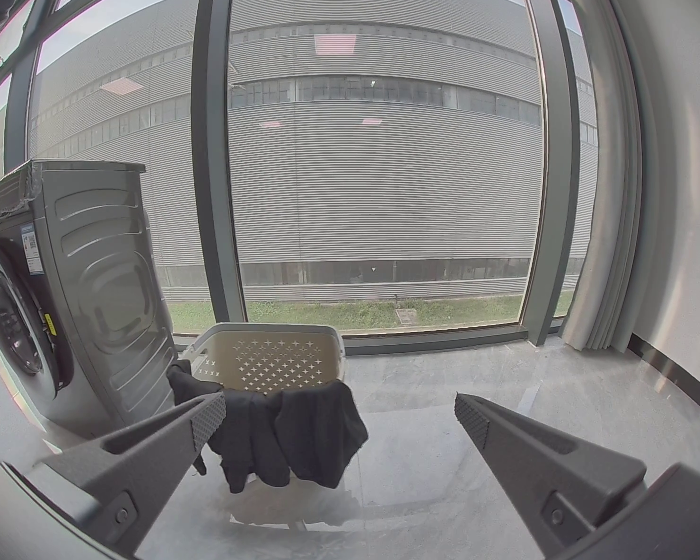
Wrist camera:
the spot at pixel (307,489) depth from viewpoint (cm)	51
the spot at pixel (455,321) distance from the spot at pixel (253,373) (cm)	94
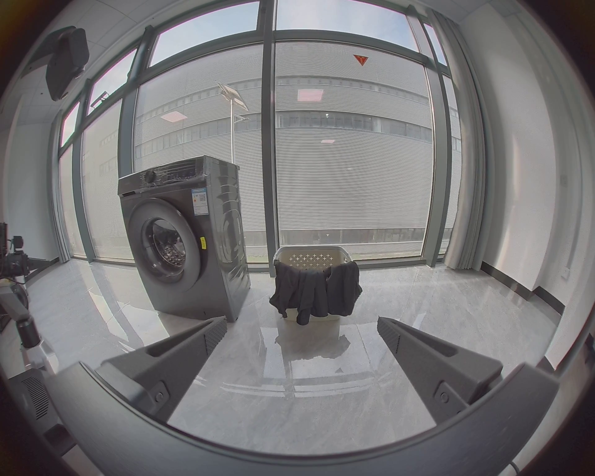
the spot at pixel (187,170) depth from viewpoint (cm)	53
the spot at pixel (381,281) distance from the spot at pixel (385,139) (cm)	113
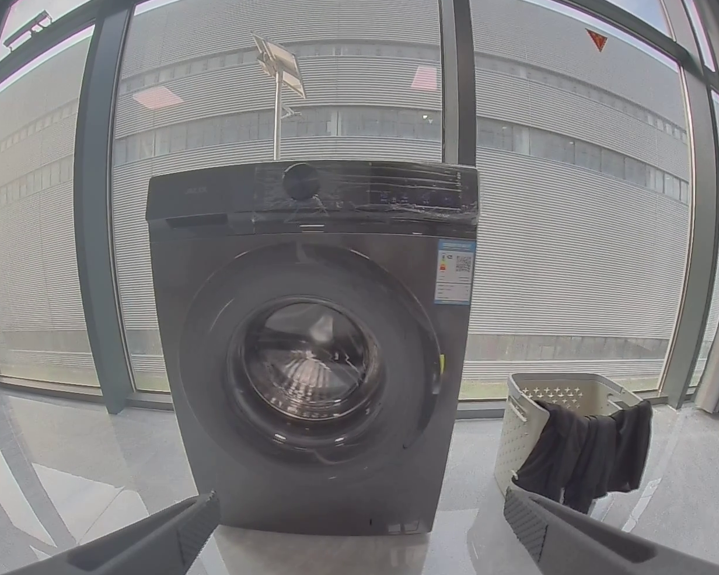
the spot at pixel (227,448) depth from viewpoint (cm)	54
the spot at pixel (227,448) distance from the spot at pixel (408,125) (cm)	119
